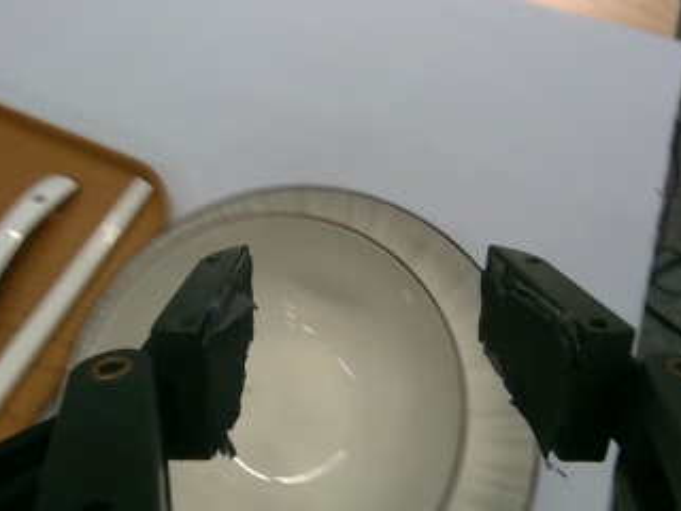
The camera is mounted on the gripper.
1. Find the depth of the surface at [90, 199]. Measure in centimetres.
24.2
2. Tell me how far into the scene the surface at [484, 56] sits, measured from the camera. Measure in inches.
11.7
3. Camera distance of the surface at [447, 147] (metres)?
0.266
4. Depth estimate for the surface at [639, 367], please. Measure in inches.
2.6
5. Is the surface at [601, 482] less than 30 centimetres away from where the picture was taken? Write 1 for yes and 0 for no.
1
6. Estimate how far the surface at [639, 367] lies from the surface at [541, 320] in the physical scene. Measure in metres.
0.015
